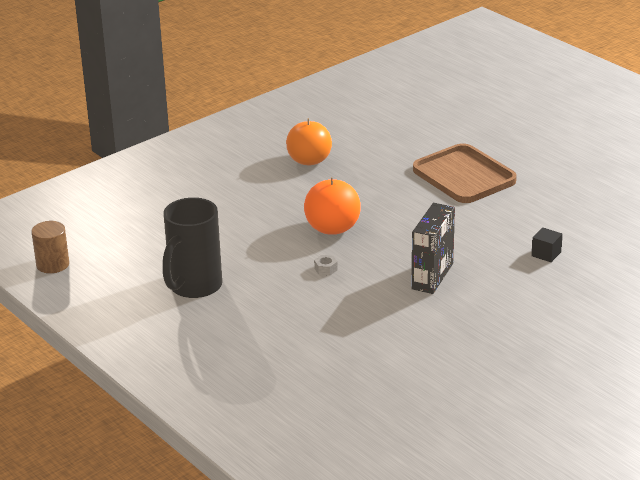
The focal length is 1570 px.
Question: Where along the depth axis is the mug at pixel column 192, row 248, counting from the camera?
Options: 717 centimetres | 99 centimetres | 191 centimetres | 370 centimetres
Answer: 191 centimetres

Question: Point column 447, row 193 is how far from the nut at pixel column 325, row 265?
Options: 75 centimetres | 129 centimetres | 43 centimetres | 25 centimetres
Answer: 25 centimetres

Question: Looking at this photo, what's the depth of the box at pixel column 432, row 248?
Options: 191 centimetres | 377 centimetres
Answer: 191 centimetres

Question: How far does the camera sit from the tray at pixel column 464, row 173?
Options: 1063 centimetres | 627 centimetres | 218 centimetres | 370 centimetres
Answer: 218 centimetres

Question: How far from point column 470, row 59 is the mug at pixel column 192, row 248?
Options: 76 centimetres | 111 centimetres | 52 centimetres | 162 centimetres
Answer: 76 centimetres

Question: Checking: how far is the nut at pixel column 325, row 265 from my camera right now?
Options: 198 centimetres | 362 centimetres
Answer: 198 centimetres

